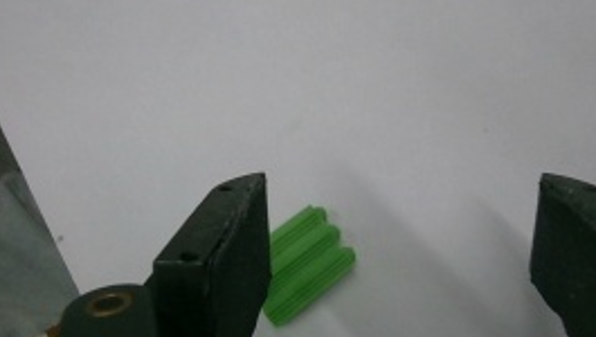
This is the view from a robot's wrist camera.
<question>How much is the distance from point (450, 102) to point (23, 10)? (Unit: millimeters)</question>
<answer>around 161 mm</answer>
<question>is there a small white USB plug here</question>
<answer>no</answer>
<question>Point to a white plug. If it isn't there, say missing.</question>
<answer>missing</answer>
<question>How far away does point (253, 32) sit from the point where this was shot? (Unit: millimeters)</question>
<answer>around 163 mm</answer>
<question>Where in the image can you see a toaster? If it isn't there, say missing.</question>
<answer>missing</answer>
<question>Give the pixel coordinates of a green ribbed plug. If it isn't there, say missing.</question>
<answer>(306, 266)</answer>
